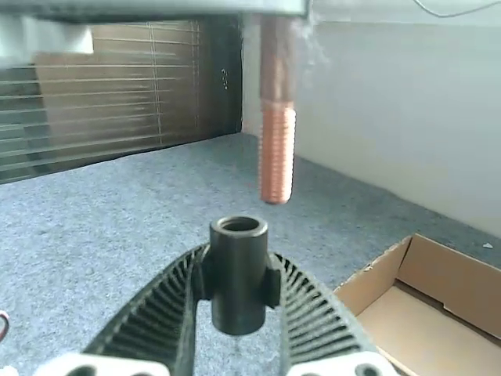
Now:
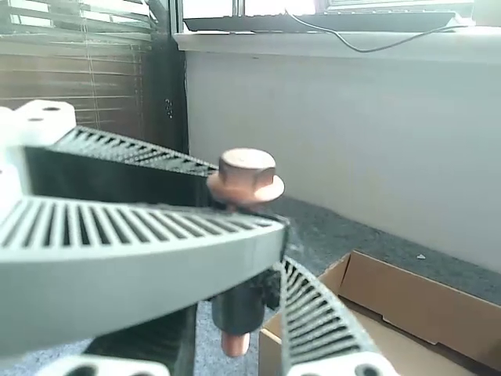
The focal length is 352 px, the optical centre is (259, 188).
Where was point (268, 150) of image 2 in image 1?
[324, 124]
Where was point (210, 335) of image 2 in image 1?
hidden
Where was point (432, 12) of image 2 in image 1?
out of view
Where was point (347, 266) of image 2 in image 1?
[407, 249]
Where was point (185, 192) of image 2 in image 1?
moved
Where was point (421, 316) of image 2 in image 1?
[488, 308]
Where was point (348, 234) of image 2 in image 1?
[407, 216]
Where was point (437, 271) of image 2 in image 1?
out of view
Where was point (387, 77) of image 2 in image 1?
[466, 47]
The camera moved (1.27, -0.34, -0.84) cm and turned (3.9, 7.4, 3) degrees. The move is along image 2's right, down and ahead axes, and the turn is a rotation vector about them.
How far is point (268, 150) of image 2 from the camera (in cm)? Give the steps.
Match in image 1: (324, 124)
Lens distortion: small
Without the rotation = (324, 124) rotated by (-3.9, -7.4, -3) degrees = (275, 147)
Disparity in x = 275 - 268 = 7 px, too small to triangulate
Depth by eye ≈ 64.6 cm
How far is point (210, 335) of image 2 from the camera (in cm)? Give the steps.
Match in image 1: hidden, so can't triangulate
Depth by eye ≈ 32.9 cm
